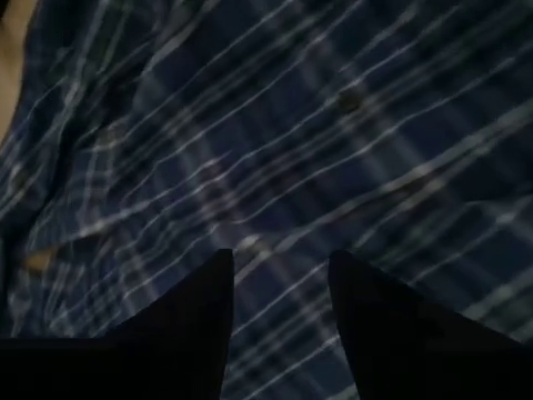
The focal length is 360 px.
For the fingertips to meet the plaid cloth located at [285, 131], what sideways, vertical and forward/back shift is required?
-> right by 1 cm / up by 2 cm / forward by 13 cm
